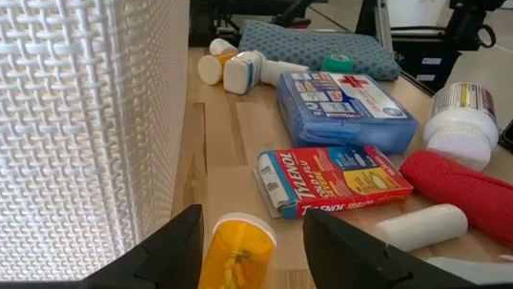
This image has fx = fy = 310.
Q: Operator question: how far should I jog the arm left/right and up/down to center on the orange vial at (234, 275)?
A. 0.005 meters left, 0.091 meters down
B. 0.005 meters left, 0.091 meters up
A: A
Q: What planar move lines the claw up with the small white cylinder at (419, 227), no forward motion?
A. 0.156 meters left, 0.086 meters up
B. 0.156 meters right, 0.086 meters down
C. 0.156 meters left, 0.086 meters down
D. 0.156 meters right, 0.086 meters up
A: B
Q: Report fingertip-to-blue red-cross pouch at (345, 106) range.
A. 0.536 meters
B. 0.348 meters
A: B
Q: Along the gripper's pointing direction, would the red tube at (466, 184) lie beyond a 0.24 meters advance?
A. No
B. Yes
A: A
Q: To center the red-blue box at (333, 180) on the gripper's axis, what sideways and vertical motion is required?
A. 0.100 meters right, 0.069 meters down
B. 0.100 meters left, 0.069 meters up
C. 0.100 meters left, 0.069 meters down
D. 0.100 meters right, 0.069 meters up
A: A
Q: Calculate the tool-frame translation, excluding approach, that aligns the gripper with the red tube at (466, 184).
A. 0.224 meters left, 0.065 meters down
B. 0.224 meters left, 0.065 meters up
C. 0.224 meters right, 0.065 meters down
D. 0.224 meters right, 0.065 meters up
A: C
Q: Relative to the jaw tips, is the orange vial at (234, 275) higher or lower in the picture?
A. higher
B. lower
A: B
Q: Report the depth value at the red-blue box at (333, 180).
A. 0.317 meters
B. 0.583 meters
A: A
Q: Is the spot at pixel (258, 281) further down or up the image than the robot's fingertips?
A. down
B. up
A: A
